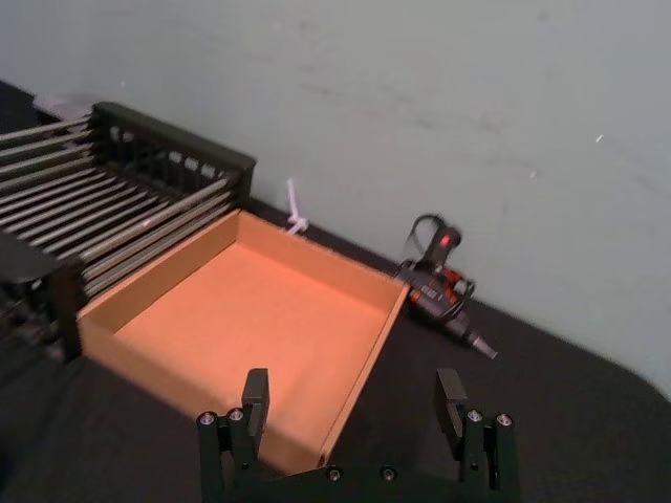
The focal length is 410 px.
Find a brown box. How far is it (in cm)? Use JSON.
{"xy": [247, 296], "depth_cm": 39.5}
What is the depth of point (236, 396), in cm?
30.4
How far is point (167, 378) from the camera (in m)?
0.274
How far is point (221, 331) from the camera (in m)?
0.352
